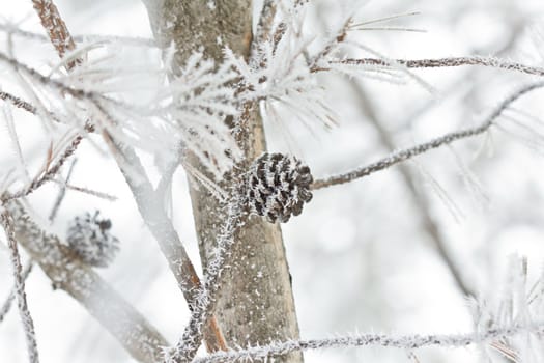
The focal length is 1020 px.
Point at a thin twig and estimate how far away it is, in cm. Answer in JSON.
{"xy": [163, 231], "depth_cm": 62.7}
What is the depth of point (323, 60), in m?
0.604
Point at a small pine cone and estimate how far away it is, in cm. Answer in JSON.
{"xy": [278, 187], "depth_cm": 63.5}
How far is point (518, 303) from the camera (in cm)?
53.3
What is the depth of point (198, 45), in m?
0.686
